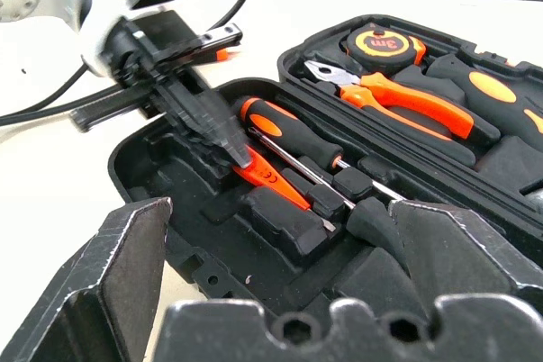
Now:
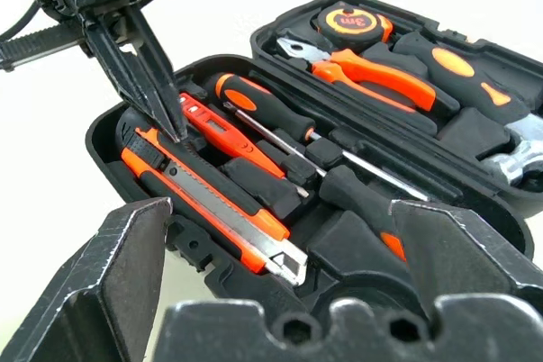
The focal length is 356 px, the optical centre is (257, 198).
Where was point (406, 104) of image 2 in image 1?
[441, 131]
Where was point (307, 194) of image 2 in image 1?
[334, 228]
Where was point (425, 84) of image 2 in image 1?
[461, 110]
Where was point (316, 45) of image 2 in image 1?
[345, 68]
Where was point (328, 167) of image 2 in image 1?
[356, 199]
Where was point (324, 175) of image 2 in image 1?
[352, 207]
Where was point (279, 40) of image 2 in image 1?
[307, 63]
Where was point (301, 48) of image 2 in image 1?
[329, 71]
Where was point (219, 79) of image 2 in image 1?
[244, 103]
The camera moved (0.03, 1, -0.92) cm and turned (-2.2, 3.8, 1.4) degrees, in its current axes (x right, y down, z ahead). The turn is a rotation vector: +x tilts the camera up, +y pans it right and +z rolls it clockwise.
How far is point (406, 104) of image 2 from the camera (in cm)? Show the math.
In image 1: (441, 131)
Lens distortion: small
With the camera's turn undone = (441, 131) rotated by (2.2, -3.8, -1.4) degrees = (412, 115)
Parallax in y = 115 − 104 = 11 px
Pixels from centre = 115 − 198 = -83 px
Depth = (focal length × move down − pixels from centre × move ahead) / parallax = (356 × 1 − (-83) × (-0.92)) / 11 = (356 − 76.36) / 11 = 279.64 / 11 = 25.4 cm
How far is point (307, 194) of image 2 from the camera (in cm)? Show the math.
In image 1: (334, 228)
Lens distortion: small
With the camera's turn undone = (334, 228) rotated by (2.2, -3.8, -1.4) degrees = (310, 212)
Parallax in y = 212 − 194 = 18 px
Pixels from centre = 212 − 198 = 14 px
Depth = (focal length × move down − pixels from centre × move ahead) / parallax = (356 × 1 − 14 × (-0.92)) / 18 = (356 − (-12.88)) / 18 = 368.88 / 18 = 20.5 cm
